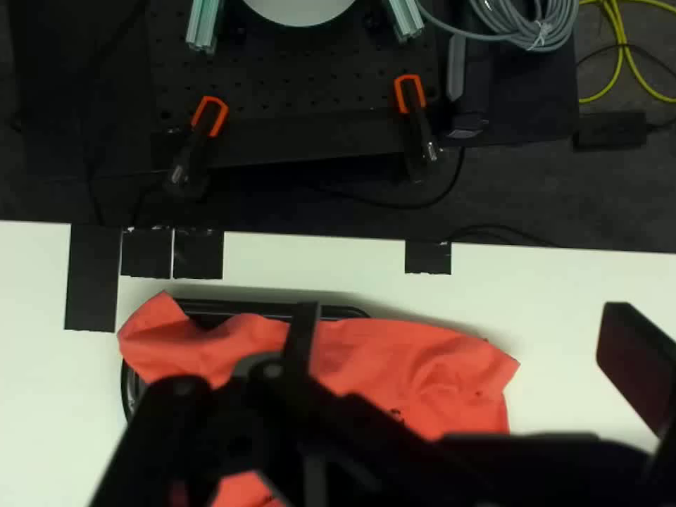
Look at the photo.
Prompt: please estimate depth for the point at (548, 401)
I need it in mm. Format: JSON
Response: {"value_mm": 548}

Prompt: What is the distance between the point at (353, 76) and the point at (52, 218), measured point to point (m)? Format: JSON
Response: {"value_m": 1.003}

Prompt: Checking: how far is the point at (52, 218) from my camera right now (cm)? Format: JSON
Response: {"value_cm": 128.9}

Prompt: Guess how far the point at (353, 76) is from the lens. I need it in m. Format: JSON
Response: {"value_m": 0.594}

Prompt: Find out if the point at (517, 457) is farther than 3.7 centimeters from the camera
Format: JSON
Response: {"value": true}

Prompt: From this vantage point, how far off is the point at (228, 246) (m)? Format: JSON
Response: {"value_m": 0.541}

